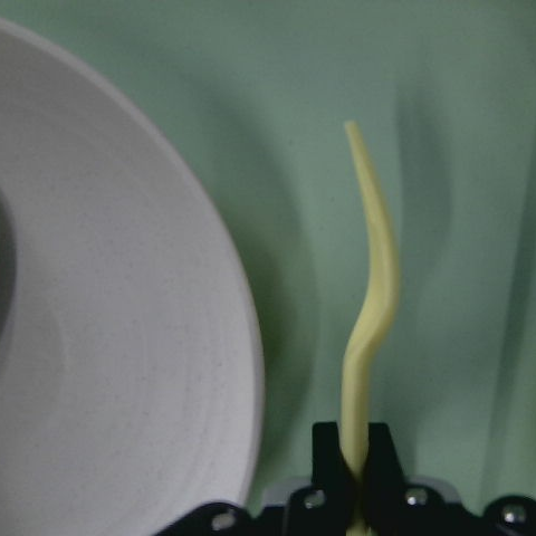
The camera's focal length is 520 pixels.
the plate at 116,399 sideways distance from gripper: left by 7.4 cm
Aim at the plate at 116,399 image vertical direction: up
